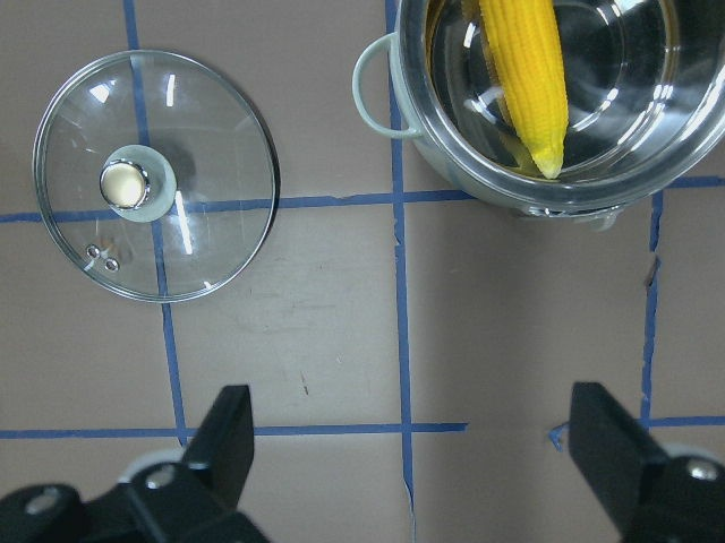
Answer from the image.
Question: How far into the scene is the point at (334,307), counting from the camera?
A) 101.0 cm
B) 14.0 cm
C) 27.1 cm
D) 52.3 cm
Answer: D

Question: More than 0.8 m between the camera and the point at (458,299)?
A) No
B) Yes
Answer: A

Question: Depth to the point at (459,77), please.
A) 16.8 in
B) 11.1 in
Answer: A

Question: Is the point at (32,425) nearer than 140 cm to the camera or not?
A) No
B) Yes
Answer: B

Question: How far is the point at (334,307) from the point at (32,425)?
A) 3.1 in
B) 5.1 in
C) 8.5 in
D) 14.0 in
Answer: D

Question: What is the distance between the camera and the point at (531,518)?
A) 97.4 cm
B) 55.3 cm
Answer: B

